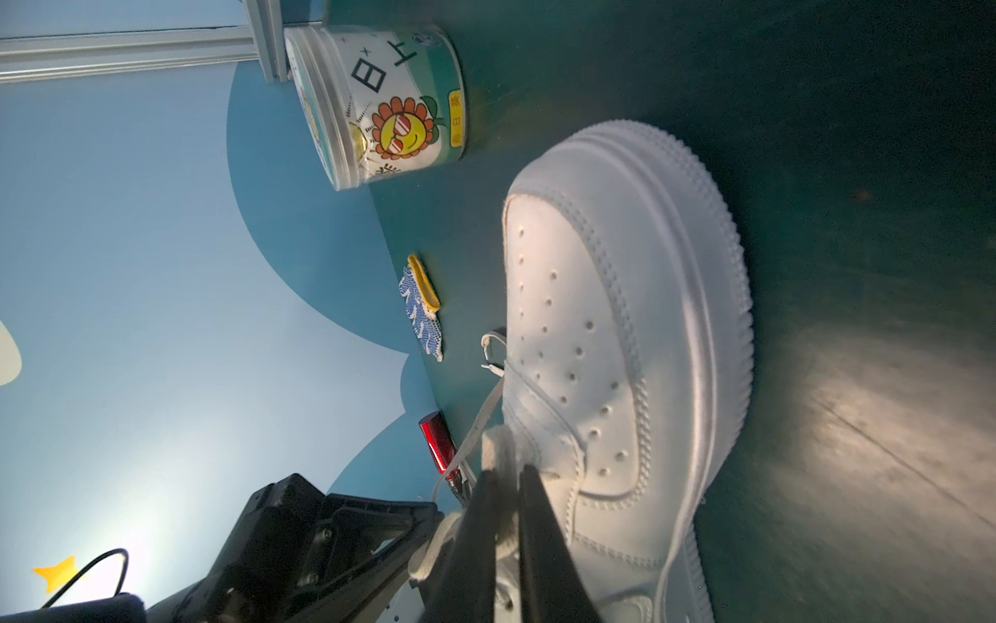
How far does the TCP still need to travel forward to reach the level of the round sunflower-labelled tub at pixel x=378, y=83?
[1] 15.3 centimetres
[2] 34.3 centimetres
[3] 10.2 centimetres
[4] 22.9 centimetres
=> 1
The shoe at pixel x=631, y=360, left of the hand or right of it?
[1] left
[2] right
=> 2
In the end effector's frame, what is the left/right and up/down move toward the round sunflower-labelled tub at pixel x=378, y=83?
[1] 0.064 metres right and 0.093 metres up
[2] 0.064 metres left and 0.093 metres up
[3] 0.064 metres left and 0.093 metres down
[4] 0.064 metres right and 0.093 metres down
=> 2
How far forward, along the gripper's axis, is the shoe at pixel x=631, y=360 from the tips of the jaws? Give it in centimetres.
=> 1.1 centimetres
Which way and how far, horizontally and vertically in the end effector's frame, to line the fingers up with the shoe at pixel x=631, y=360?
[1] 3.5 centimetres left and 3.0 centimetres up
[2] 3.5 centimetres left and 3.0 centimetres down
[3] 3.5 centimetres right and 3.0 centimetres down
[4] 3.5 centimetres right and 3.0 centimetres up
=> 4
